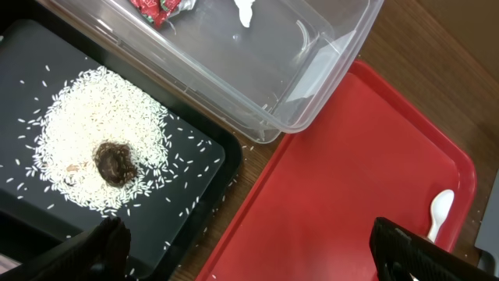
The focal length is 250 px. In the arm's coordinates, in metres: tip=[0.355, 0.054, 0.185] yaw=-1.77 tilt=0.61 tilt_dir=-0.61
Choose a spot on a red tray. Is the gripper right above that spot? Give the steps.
Red tray: at (366, 167)
Going straight down, the gripper lands at: (202, 187)
Gap right in the image ≈ 0.220 m
Gap up in the image ≈ 0.024 m
Image right, in the arm's axes = (cos(yaw), sin(yaw)) = (cos(-1.77), sin(-1.77)) = (-0.198, -0.980)
Image up, in the arm's axes = (-sin(yaw), cos(yaw)) = (0.980, -0.198)
Move = gap right × image right + gap up × image up = 0.220 × (-0.198, -0.980) + 0.024 × (0.980, -0.198) = (-0.020, -0.220) m
Target = tip + move = (0.355, 0.054) + (-0.020, -0.220) = (0.335, -0.166) m
Length of the move = √((-0.020)² + (-0.220)²) = 0.221 m
Lined up (within 0.02 m)? 0.221 ≥ 0.02, so no
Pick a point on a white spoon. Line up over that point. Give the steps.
White spoon: at (442, 201)
Going straight down, the gripper lands at: (202, 187)
Gap right in the image ≈ 0.344 m
Gap up in the image ≈ -0.024 m
Image right, in the arm's axes = (cos(yaw), sin(yaw)) = (cos(-1.77), sin(-1.77)) = (-0.198, -0.980)
Image up, in the arm's axes = (-sin(yaw), cos(yaw)) = (0.980, -0.198)
Move = gap right × image right + gap up × image up = 0.344 × (-0.198, -0.980) + (-0.024) × (0.980, -0.198) = (-0.092, -0.332) m
Target = tip + move = (0.355, 0.054) + (-0.092, -0.332) = (0.263, -0.278) m
Length of the move = √((-0.092)² + (-0.332)²) = 0.345 m
Lined up to begin with (within 0.02 m)? 0.345 ≥ 0.02, so no
